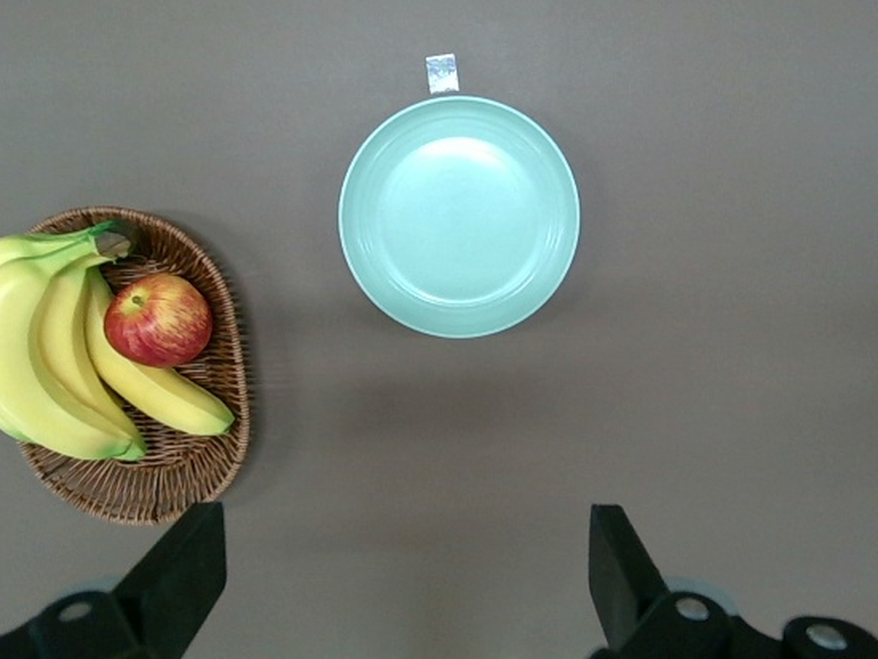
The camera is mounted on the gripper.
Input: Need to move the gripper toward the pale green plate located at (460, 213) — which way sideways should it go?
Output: Right
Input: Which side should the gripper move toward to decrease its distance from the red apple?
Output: Left
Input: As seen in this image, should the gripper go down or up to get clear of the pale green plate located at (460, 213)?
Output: Down
